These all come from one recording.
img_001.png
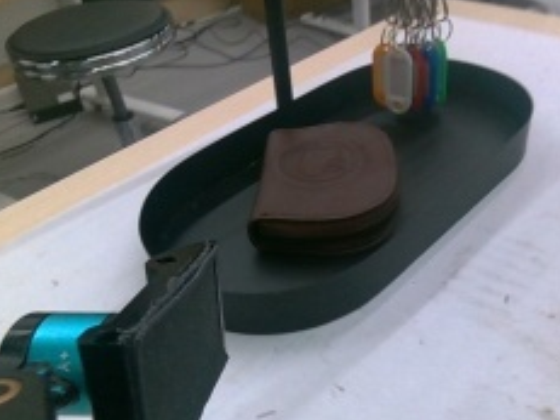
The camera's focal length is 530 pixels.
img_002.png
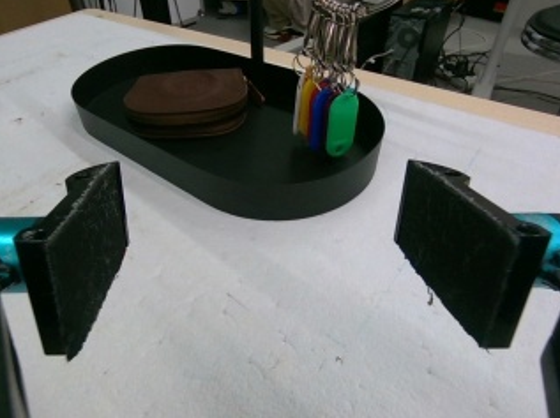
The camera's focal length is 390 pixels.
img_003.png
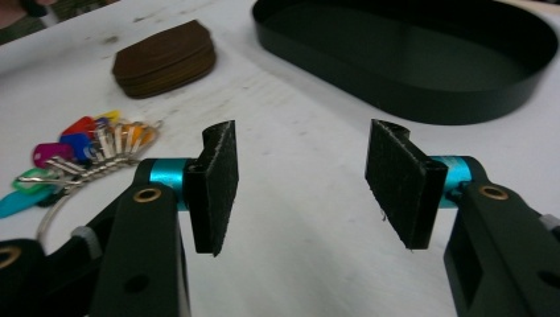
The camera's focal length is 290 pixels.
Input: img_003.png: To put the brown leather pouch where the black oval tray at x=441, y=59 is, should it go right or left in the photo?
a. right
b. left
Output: a
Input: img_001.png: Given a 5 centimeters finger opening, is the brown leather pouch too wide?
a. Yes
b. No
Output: a
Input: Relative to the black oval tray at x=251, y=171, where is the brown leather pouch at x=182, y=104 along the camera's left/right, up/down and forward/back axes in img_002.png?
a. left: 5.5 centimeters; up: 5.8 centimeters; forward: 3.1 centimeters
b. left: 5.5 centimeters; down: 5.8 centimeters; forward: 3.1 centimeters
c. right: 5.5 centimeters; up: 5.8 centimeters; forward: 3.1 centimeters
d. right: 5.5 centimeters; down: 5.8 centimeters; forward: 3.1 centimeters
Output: a
